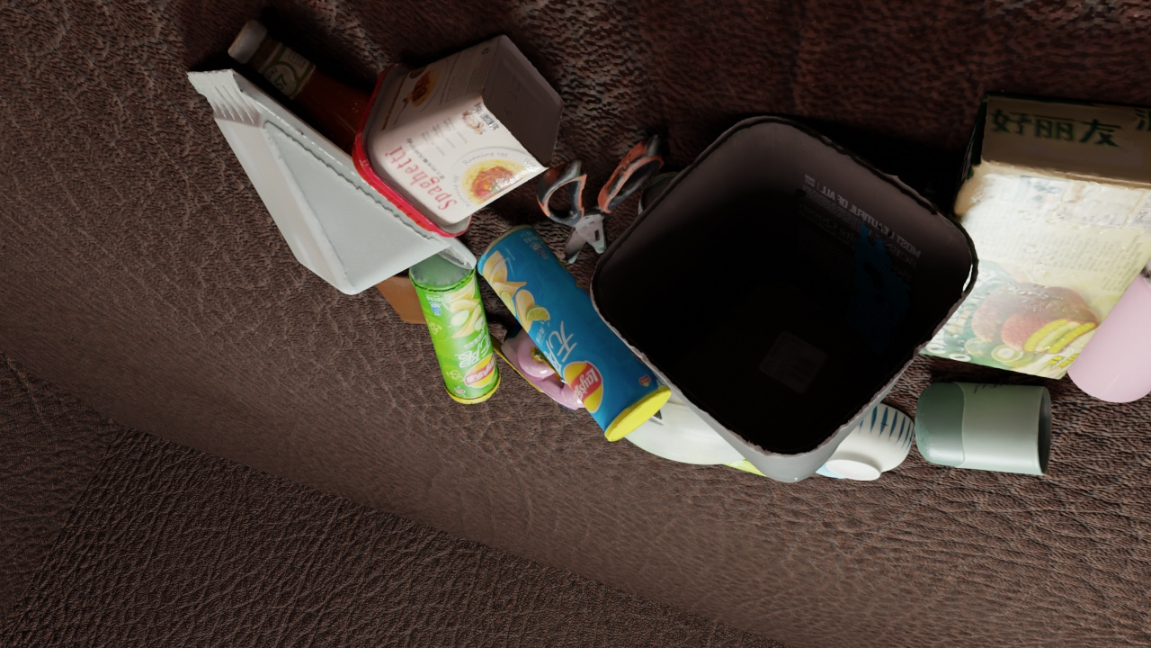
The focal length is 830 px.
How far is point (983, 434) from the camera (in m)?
0.76
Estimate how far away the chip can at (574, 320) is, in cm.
76.2
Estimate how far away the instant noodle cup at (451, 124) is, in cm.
62.1
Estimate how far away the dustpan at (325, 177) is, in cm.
75.8
